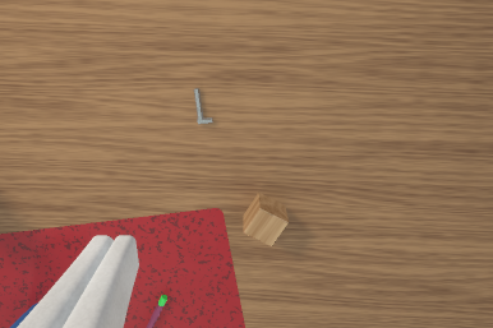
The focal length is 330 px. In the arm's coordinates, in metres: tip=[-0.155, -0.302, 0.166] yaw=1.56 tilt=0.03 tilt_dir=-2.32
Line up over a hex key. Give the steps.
Hex key: pixel (199, 109)
Going straight down, the gripper lands at: (204, 89)
Gap right in the image ≈ -0.006 m
Gap up in the image ≈ -0.020 m
Image right, in the arm's axes = (cos(yaw), sin(yaw)) = (cos(1.56), sin(1.56)) = (0.011, 1.000)
Image up, in the arm's axes = (-sin(yaw), cos(yaw)) = (-1.000, 0.011)
Move = gap right · image right + gap up · image up = -0.006 · (0.011, 1.000) + (-0.020) · (-1.000, 0.011) = (0.020, -0.006) m
Goal = tip + move = (-0.155, -0.302) + (0.020, -0.006) = (-0.135, -0.308) m
Distance to move = √(0.020² + (-0.006)²) = 0.021 m
Lined up to begin with (within 0.02 m)? 0.021 ≥ 0.02, so no
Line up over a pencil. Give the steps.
Pencil: pixel (151, 323)
Going straight down, the gripper lands at: (204, 89)
Gap right in the image ≈ -0.088 m
Gap up in the image ≈ -0.320 m
Image right, in the arm's axes = (cos(yaw), sin(yaw)) = (cos(1.56), sin(1.56)) = (0.011, 1.000)
Image up, in the arm's axes = (-sin(yaw), cos(yaw)) = (-1.000, 0.011)
Move = gap right · image right + gap up · image up = -0.088 · (0.011, 1.000) + (-0.320) · (-1.000, 0.011) = (0.319, -0.092) m
Goal = tip + move = (-0.155, -0.302) + (0.319, -0.092) = (0.164, -0.394) m
Distance to move = √(0.319² + (-0.092)²) = 0.332 m
Lined up to begin with (within 0.02 m)? 0.332 ≥ 0.02, so no
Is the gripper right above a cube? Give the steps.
Cube: pixel (265, 220)
Going straight down, the gripper lands at: (204, 89)
Gap right in the image ≈ 0.063 m
Gap up in the image ≈ -0.137 m
Image right, in the arm's axes = (cos(yaw), sin(yaw)) = (cos(1.56), sin(1.56)) = (0.011, 1.000)
Image up, in the arm's axes = (-sin(yaw), cos(yaw)) = (-1.000, 0.011)
Move = gap right · image right + gap up · image up = 0.063 · (0.011, 1.000) + (-0.137) · (-1.000, 0.011) = (0.138, 0.061) m
Goal = tip + move = (-0.155, -0.302) + (0.138, 0.061) = (-0.017, -0.241) m
Distance to move = √(0.138² + 0.061²) = 0.151 m
Lined up (within 0.02 m)? 0.151 ≥ 0.02, so no
